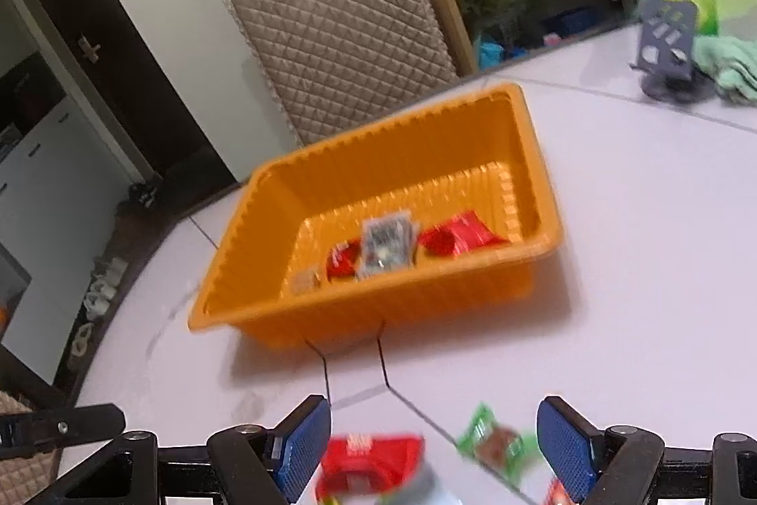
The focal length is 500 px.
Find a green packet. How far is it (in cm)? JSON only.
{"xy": [504, 450], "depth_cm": 26.1}
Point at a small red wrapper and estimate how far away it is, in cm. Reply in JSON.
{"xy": [463, 234], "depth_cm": 36.4}
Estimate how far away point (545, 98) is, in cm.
51.4
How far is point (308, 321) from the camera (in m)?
0.361
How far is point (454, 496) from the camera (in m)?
0.267
